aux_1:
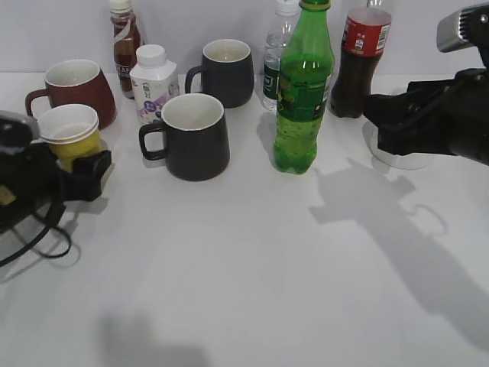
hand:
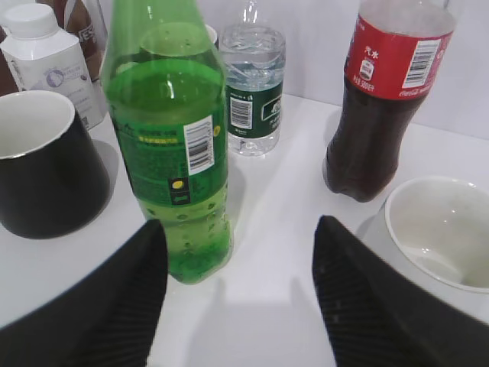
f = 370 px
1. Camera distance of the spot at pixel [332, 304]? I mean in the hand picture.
4.0 in
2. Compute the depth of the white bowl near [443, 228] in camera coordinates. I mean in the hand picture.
10.0 in
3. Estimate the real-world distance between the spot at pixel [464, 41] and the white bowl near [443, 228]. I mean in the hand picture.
7.2 in
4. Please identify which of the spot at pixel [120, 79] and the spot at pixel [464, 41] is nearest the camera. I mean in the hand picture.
The spot at pixel [120, 79]
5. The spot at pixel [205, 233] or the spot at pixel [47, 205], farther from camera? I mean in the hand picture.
The spot at pixel [47, 205]
